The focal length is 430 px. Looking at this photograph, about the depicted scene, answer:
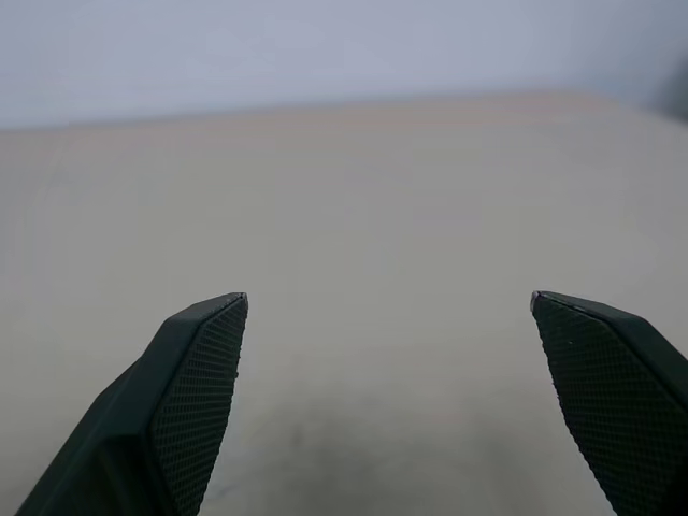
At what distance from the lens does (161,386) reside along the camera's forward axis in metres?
0.063

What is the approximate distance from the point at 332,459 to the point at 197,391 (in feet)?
0.306

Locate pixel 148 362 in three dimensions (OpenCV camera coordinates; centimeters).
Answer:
(-3.0, 1.7, 6.7)

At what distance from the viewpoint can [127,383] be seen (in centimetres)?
6.4

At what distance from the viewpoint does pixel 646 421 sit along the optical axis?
0.066 metres

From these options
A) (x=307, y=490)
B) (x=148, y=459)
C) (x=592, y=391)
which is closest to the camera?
(x=148, y=459)

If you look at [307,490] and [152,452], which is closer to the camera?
[152,452]

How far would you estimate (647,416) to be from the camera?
2.58 inches

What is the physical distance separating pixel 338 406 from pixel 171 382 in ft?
0.359

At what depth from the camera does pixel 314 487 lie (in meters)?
0.141

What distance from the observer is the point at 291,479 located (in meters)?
0.142

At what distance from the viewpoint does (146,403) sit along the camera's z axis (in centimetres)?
6.0

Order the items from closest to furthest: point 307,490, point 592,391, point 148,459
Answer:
1. point 148,459
2. point 592,391
3. point 307,490

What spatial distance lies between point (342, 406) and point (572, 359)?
0.098 meters

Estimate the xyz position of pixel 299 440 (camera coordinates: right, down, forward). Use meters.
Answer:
(-0.014, 0.066, 0.153)

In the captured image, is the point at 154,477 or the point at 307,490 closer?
the point at 154,477

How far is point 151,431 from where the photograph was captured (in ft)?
0.190

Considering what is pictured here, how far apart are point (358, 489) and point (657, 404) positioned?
0.103 m

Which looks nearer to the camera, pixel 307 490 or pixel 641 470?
pixel 641 470

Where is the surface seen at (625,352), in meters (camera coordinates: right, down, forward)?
(0.049, 0.016, 0.071)

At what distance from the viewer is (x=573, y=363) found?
0.279 feet
